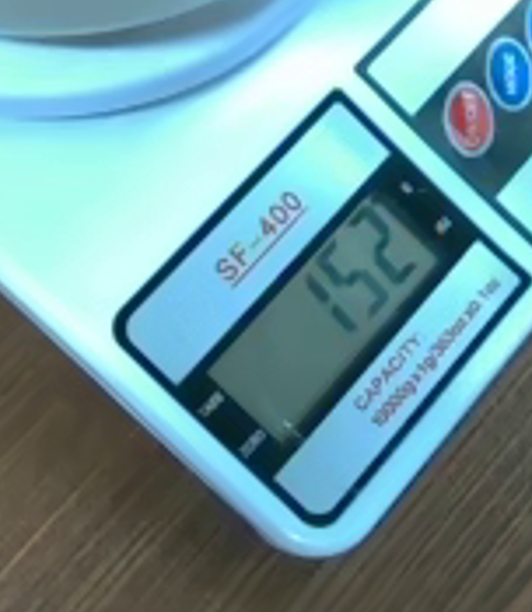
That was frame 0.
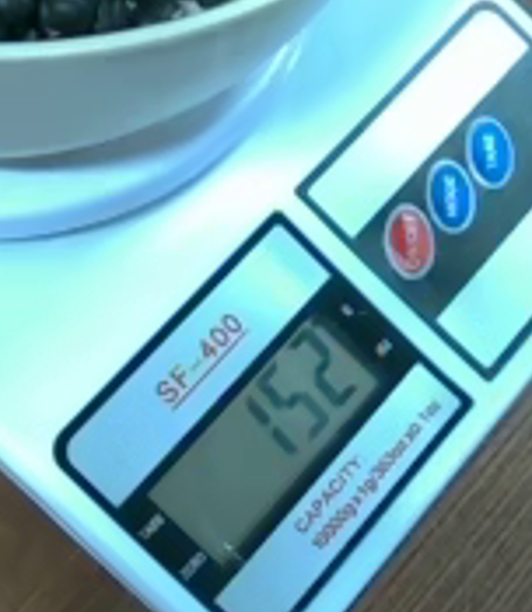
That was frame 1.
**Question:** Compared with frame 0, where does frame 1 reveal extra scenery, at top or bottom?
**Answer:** top

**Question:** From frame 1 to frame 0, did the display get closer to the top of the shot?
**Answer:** yes

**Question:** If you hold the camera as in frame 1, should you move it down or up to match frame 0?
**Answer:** down

